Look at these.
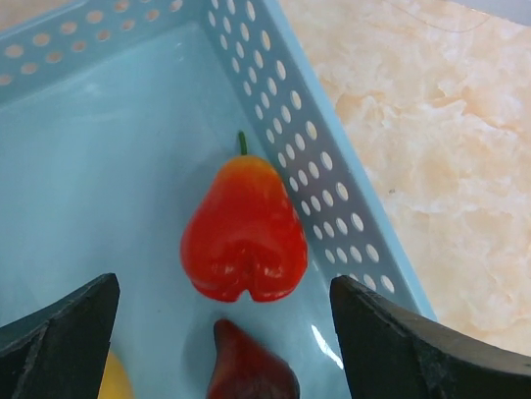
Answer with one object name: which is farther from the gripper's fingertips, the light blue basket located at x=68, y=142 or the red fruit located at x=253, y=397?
light blue basket
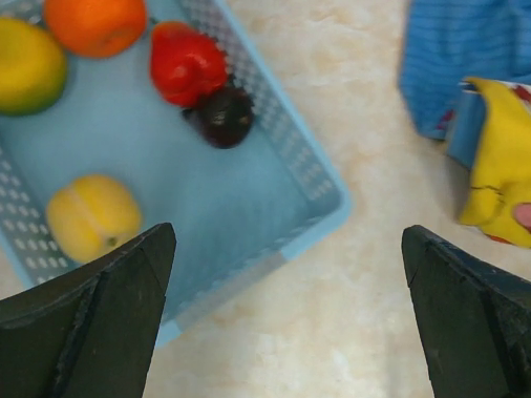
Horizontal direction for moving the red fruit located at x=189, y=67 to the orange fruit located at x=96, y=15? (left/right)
left
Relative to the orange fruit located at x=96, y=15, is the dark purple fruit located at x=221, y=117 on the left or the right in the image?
right
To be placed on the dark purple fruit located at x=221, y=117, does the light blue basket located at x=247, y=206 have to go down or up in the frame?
up
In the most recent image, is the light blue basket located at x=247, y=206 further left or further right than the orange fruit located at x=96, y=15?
right
